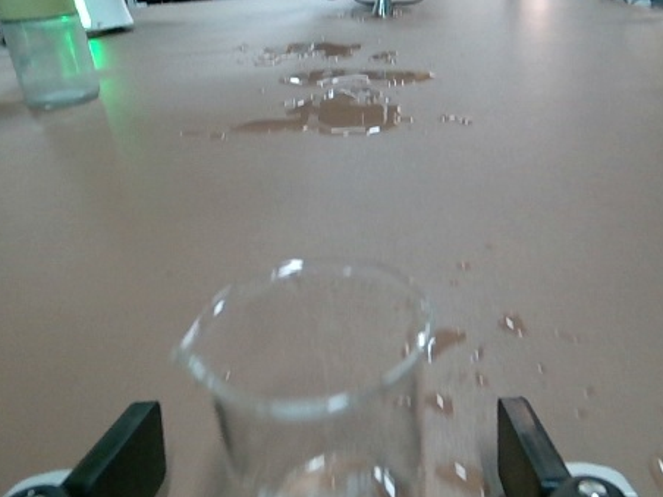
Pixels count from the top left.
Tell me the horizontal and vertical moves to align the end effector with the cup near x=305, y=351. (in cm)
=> Left: 1.2 cm, up: 0.1 cm.
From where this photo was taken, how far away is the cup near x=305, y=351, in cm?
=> Around 20.2 cm.
